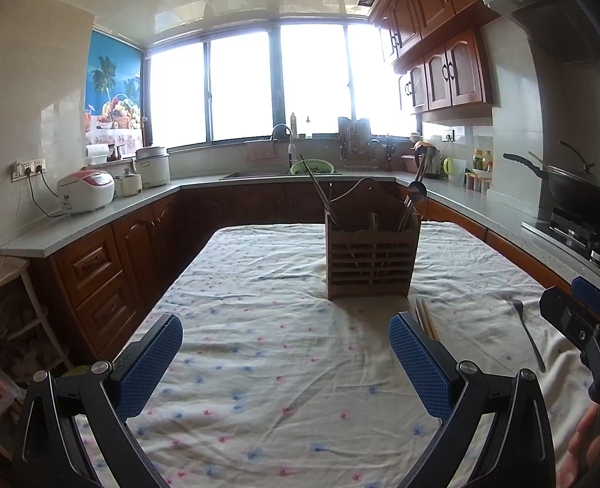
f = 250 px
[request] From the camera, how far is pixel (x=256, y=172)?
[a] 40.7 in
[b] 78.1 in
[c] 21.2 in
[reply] b
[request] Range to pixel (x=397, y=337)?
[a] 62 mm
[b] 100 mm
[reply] b
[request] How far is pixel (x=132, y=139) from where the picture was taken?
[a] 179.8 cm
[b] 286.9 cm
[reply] a
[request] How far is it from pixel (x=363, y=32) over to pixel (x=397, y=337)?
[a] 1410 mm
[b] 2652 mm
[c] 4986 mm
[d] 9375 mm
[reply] b
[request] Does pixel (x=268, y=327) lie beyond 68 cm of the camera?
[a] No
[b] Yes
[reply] a
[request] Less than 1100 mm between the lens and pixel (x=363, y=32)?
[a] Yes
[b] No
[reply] b
